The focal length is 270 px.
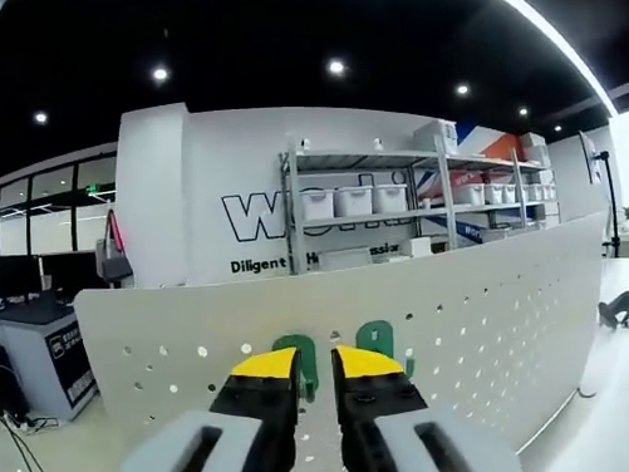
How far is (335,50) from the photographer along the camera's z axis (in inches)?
85.64

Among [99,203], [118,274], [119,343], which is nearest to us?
[119,343]

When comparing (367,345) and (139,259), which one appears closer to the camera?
(367,345)

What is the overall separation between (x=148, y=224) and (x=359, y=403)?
2.454 meters

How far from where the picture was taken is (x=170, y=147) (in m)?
2.092

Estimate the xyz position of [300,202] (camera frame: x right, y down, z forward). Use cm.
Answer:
(-10.5, -25.3, 201.0)

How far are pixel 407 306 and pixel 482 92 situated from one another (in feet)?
13.080

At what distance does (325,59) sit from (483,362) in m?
2.841

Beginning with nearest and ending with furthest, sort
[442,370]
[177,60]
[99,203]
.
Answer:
[442,370], [177,60], [99,203]

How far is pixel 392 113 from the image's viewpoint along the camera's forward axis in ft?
9.771

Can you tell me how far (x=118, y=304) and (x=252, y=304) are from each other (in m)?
0.083

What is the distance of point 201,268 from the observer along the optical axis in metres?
2.379

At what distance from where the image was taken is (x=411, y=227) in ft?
9.416

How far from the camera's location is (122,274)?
1771 millimetres

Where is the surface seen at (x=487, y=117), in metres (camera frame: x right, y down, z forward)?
(2.796, -1.861, 3.279)

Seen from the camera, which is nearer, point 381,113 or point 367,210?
point 367,210

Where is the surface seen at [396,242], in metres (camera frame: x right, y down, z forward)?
(0.891, 0.080, 2.810)

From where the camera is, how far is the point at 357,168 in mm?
2692

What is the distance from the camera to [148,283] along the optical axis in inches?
78.43

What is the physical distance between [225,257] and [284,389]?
2520mm

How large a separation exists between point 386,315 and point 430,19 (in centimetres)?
278.9

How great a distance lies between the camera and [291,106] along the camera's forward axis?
2.785 m
